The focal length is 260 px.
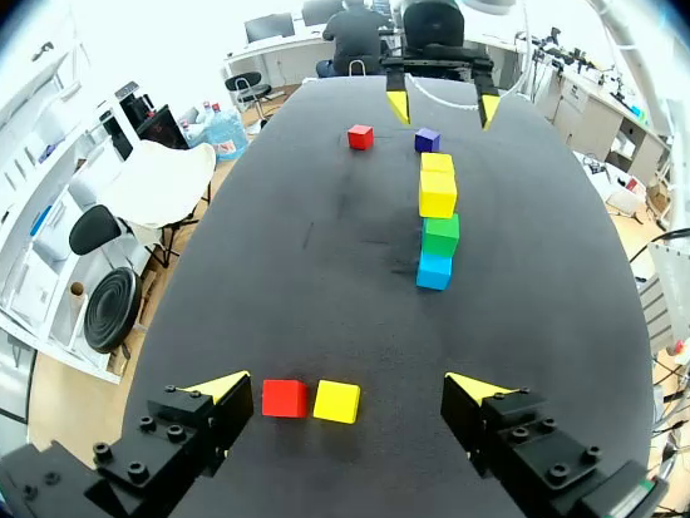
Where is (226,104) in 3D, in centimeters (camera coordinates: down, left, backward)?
(-124.8, 93.2, -169.1)

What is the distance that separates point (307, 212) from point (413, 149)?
206 mm

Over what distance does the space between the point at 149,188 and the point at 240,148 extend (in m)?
1.061

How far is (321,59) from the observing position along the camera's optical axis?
2519 mm

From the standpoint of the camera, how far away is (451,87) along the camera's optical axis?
573mm

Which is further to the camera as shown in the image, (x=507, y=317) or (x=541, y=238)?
(x=541, y=238)

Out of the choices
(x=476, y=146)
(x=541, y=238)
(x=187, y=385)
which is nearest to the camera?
(x=187, y=385)

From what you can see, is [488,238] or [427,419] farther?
[488,238]

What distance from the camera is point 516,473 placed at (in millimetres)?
37

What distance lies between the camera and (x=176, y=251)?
1.341 metres

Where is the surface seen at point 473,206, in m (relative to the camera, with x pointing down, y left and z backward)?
(-0.072, -0.168, -0.314)

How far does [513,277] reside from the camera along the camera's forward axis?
0.821ft

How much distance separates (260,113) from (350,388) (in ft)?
8.543

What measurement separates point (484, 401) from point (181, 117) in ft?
8.242

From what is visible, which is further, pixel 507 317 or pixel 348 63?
pixel 348 63

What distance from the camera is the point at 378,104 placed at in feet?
1.680

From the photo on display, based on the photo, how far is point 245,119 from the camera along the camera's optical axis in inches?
92.45

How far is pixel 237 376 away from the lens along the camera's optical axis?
0.094 meters

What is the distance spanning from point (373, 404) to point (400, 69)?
34.9 cm

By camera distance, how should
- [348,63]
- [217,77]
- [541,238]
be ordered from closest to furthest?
[541,238], [348,63], [217,77]

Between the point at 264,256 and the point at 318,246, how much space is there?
6.6 cm

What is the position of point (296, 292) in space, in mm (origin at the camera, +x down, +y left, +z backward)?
(35, 51, -272)

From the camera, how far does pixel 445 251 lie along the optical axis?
0.231 m
